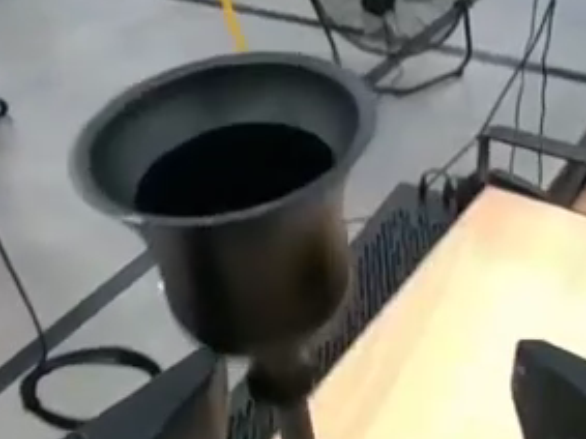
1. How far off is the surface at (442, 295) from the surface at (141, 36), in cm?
303.4
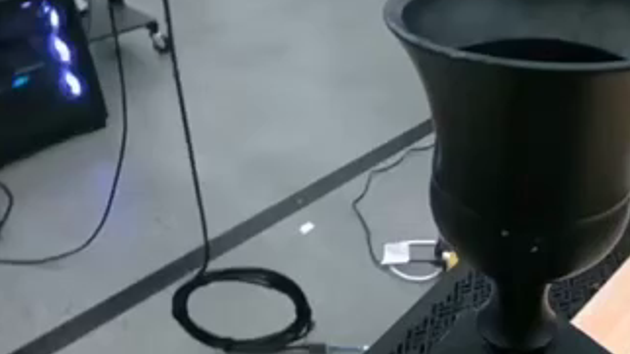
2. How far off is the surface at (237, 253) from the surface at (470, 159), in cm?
171.9
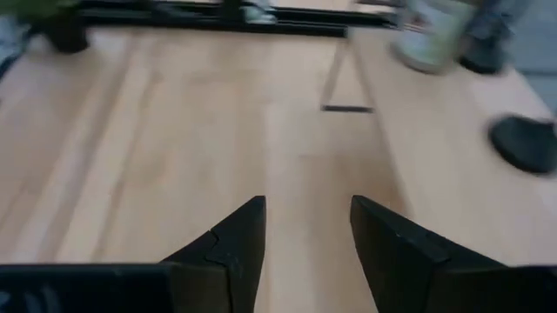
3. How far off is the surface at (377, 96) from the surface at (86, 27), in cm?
54.3
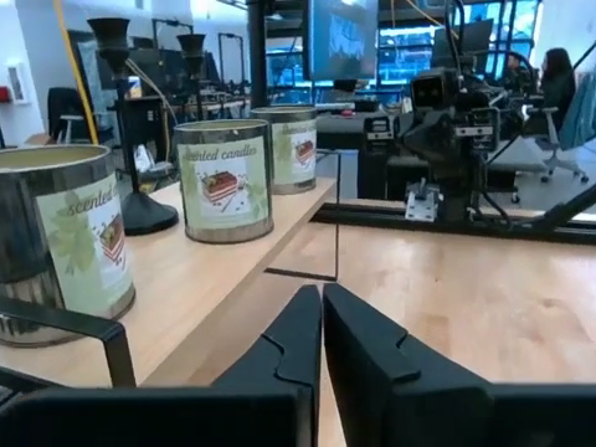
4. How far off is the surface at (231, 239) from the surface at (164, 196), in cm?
15.6
